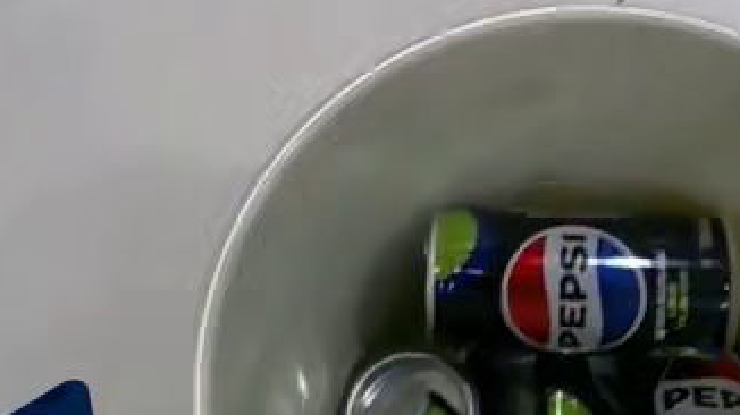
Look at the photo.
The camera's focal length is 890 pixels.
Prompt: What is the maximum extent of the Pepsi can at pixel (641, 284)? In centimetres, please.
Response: approximately 10.4 centimetres

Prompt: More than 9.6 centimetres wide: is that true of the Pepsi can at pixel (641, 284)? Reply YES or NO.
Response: NO

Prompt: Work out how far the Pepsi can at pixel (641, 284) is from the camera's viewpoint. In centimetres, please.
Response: approximately 30.1 centimetres

